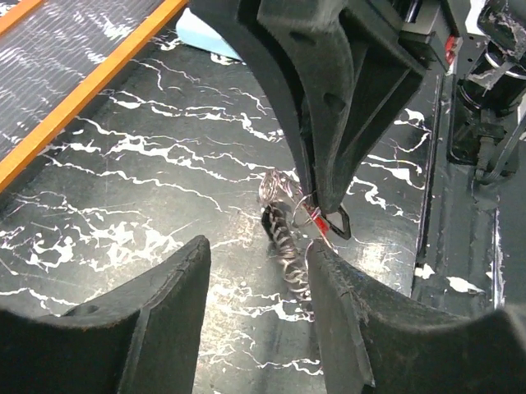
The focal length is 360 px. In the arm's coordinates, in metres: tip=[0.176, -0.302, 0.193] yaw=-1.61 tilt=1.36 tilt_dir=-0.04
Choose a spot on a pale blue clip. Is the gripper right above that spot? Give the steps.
Pale blue clip: at (205, 37)
Going straight down, the gripper lands at: (259, 315)
Gap right in the picture ≈ -0.068 m
Gap up in the picture ≈ 0.324 m
Picture right, in the arm's axes = (cos(yaw), sin(yaw)) = (cos(-1.61), sin(-1.61)) = (-0.039, -0.999)
Picture up, in the arm's axes = (-sin(yaw), cos(yaw)) = (0.999, -0.039)
Move = gap right · picture right + gap up · picture up = -0.068 · (-0.039, -0.999) + 0.324 · (0.999, -0.039) = (0.326, 0.055) m
Target = tip + move = (0.176, -0.302) + (0.326, 0.055) = (0.502, -0.247) m
Distance to move = √(0.326² + 0.055²) = 0.331 m
Lined up (within 0.02 m)? 0.331 ≥ 0.02, so no
